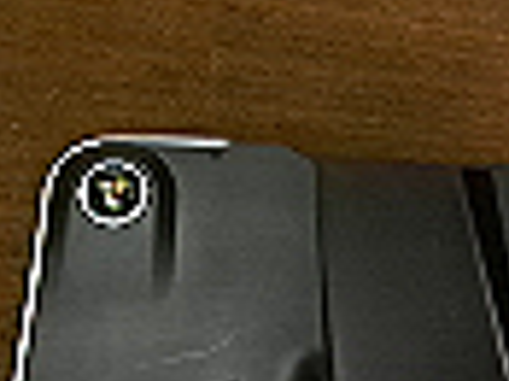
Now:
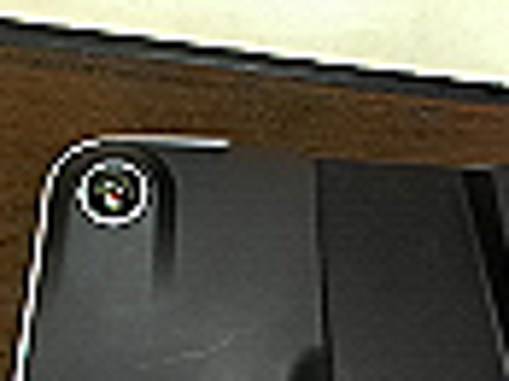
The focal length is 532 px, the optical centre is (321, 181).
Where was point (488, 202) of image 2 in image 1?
[488, 202]
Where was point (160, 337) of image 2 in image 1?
[160, 337]
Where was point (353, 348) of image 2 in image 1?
[353, 348]
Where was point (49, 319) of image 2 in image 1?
[49, 320]
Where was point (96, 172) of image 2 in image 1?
[96, 172]
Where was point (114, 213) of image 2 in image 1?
[113, 213]
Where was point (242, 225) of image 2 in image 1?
[242, 225]
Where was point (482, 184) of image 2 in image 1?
[482, 184]
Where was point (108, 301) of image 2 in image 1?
[108, 302]
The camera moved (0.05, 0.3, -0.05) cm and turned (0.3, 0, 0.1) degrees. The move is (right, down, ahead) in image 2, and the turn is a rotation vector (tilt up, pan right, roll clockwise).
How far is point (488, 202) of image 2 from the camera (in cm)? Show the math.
Match in image 1: (488, 202)
Lens distortion: small
With the camera's turn undone = (488, 202) rotated by (-0.3, 0, -0.1) degrees = (488, 204)
Parallax in y = 204 - 202 = 2 px, too small to triangulate
Estimated depth ≈ 54.6 cm
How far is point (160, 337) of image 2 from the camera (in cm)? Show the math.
Match in image 1: (160, 337)
Lens distortion: small
With the camera's turn undone = (160, 337) rotated by (-0.3, 0, -0.1) degrees = (160, 340)
Parallax in y = 340 - 337 = 3 px, too small to triangulate
Estimated depth ≈ 41.5 cm
